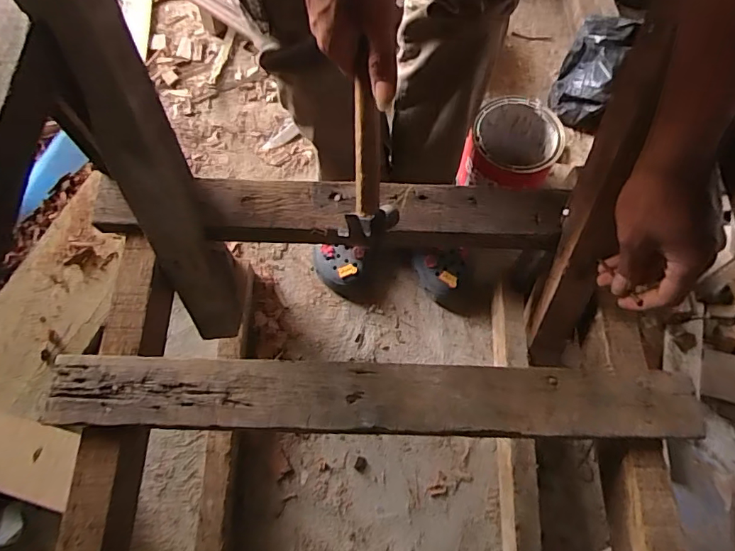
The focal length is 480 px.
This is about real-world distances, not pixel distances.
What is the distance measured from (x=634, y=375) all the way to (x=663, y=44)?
277 millimetres

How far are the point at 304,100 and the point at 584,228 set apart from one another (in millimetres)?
349

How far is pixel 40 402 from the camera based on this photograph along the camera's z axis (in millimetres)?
755

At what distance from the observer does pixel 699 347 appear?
77.4cm

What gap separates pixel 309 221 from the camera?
0.481 metres

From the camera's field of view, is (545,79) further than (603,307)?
Yes

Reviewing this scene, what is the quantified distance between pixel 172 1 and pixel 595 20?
3.081 feet

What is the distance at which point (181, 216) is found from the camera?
43.3 cm

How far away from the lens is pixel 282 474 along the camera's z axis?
28.85 inches

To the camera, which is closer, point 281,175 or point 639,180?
point 639,180

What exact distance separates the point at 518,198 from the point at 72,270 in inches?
29.70

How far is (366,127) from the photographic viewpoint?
1.294 ft

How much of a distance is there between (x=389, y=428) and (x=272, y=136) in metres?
0.730

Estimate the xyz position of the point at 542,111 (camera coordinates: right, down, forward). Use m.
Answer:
(0.297, -0.278, 0.807)

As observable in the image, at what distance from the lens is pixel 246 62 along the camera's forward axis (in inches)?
40.96

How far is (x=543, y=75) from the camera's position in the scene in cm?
103.5

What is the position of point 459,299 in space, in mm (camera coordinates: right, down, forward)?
(162, 43, 836)

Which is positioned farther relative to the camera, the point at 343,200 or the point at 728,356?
the point at 728,356

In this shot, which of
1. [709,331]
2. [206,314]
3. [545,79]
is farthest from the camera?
[545,79]

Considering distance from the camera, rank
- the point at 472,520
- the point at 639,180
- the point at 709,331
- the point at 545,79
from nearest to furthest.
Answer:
1. the point at 639,180
2. the point at 472,520
3. the point at 709,331
4. the point at 545,79

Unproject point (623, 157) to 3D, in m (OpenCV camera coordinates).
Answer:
(0.199, -0.091, 0.370)

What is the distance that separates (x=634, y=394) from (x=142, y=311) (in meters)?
0.463

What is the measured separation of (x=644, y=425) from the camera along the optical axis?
1.365 ft
